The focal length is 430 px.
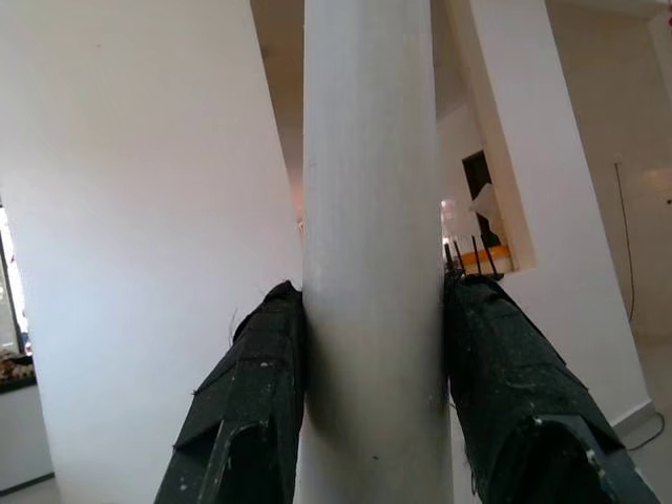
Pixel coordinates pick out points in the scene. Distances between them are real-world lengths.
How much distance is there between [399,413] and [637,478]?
1.52 inches

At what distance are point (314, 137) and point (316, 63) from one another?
0.64 inches

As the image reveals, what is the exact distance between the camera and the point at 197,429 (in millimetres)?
62

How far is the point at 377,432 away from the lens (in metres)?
0.082

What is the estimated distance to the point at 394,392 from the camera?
81 millimetres

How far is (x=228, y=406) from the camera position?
0.062 metres

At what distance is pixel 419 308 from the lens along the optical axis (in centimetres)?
8.3

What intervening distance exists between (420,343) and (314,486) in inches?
1.43

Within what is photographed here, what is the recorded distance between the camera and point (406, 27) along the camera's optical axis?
0.087 m

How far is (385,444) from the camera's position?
82 mm

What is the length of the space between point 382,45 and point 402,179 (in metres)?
0.028

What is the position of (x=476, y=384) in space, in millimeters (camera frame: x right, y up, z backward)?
(25, -24, -72)

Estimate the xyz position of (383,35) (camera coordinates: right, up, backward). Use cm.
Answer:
(1.0, 4.4, -8.6)

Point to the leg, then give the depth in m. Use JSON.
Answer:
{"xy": [373, 263], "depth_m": 0.083}

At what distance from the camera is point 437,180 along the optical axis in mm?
89
